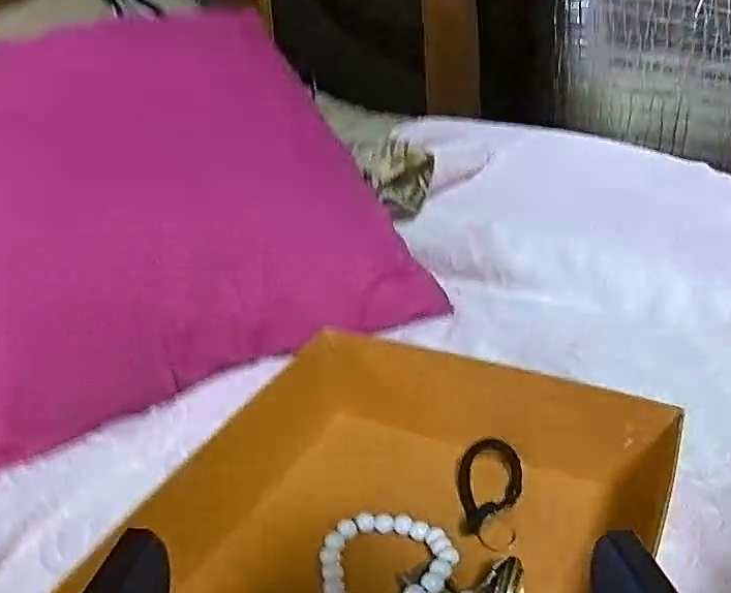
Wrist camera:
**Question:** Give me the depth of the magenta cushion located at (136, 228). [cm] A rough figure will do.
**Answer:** about 42 cm

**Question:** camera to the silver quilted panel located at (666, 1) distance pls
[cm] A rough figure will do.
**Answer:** about 84 cm

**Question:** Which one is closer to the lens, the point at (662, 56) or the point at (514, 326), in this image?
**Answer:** the point at (514, 326)

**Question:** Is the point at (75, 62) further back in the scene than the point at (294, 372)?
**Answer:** yes

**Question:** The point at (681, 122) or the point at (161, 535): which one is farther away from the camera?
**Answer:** the point at (681, 122)

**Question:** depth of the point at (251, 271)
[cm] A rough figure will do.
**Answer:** about 44 cm

